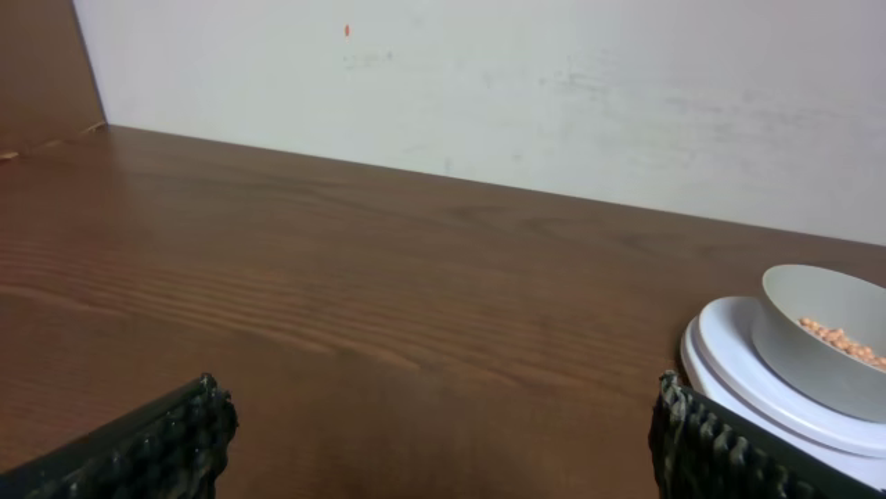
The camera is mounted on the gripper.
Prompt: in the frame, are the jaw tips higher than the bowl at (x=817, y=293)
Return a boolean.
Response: False.

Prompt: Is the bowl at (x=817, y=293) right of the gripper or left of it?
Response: Pretty sure it's right.

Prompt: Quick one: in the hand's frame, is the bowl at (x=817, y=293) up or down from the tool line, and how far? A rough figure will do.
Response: The up/down move of the end effector in its own frame that lines it up with the bowl at (x=817, y=293) is 10 centimetres down.

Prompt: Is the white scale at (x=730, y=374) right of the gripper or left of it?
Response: Pretty sure it's right.

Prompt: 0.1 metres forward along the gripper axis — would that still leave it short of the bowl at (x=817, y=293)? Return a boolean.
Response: True

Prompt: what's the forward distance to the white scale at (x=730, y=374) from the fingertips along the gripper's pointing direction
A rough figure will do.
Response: Roughly 16 centimetres ahead of the tips.

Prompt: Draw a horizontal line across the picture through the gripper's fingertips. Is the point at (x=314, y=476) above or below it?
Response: The point at (x=314, y=476) appears below the gripper's fingertips in the picture.

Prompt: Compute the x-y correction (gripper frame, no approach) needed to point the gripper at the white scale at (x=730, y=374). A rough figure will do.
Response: It's 19 centimetres to the right and 13 centimetres down.

